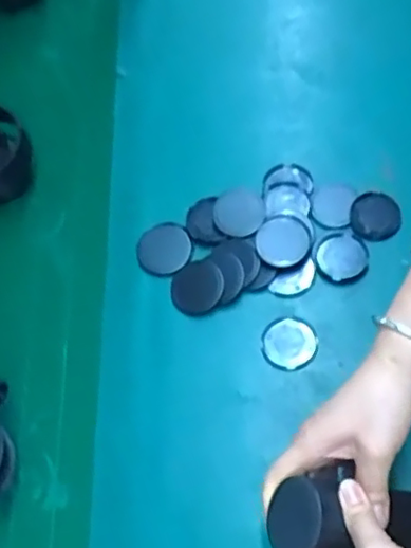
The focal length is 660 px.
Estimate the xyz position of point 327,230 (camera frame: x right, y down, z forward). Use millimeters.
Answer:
(120, -41, 642)

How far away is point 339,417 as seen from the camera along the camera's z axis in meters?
0.415

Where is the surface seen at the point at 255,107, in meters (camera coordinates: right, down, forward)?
(0.056, -0.172, 0.721)

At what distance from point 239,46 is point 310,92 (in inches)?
3.78

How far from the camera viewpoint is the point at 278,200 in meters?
0.662

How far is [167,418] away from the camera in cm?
57.7

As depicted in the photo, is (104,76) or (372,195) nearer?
(372,195)

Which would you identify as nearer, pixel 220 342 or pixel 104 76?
pixel 220 342

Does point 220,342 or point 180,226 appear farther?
point 180,226

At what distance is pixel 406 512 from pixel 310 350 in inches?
6.92

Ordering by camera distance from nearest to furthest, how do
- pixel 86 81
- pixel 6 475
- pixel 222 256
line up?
pixel 6 475 < pixel 222 256 < pixel 86 81

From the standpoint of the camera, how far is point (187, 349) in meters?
0.604

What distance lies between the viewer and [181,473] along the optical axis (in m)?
0.548

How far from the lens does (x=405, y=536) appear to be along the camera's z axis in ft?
1.480

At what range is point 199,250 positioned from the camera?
648 millimetres

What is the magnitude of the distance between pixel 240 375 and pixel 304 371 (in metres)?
0.058

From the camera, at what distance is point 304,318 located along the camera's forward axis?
1.982 feet

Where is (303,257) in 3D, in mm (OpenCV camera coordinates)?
(95, -14, 628)

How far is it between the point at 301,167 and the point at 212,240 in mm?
124

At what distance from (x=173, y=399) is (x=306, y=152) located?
29.4 cm

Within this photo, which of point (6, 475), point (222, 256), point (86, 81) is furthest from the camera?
point (86, 81)

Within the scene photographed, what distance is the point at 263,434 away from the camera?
0.558 m

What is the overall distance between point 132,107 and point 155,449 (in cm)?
39.1
